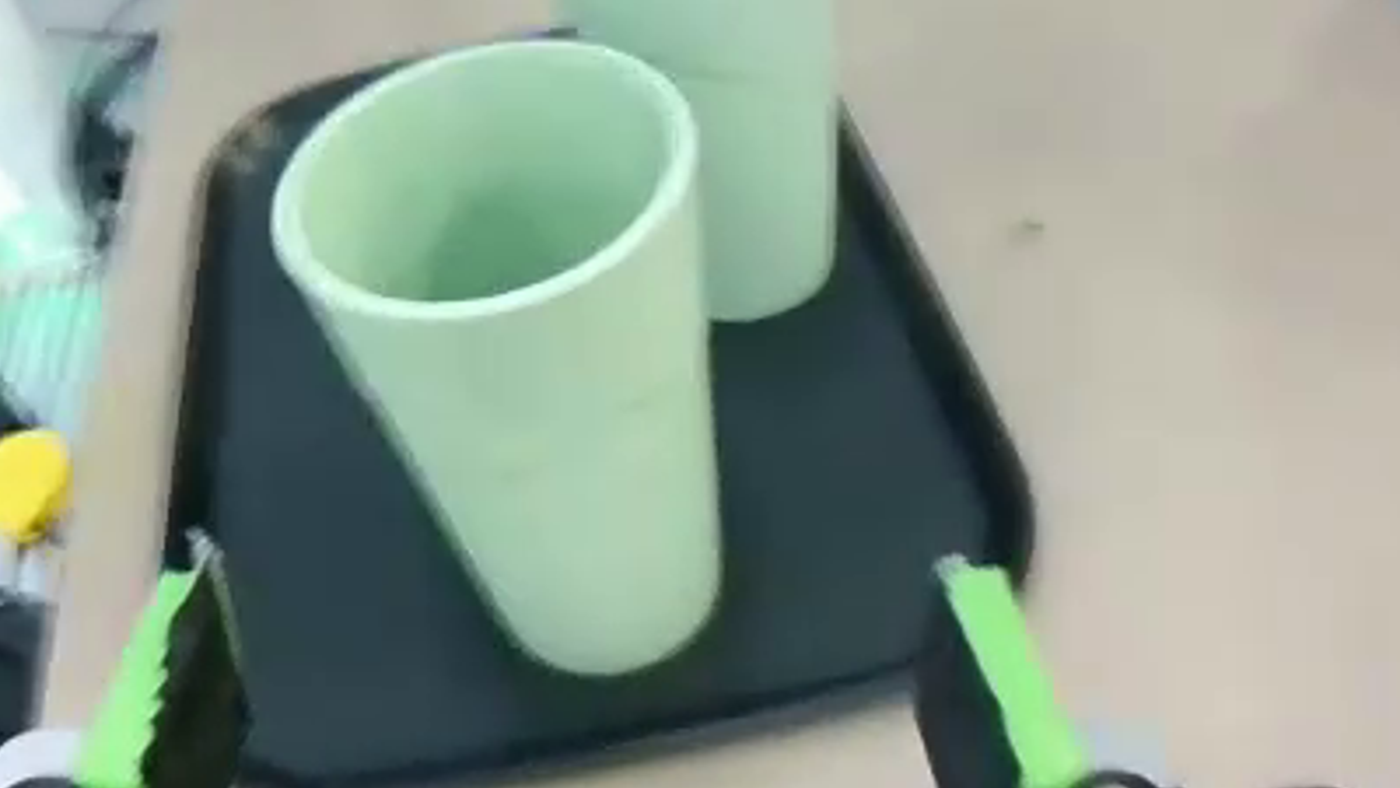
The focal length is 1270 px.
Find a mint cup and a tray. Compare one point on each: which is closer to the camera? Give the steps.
Mint cup: at (484, 222), depth: about 31.0 cm
Tray: at (873, 467), depth: about 37.2 cm
Depths: 31.0 < 37.2
Closer to the camera: mint cup
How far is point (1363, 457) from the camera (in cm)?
33.4
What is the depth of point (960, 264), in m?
0.429
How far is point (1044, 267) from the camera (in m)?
0.419
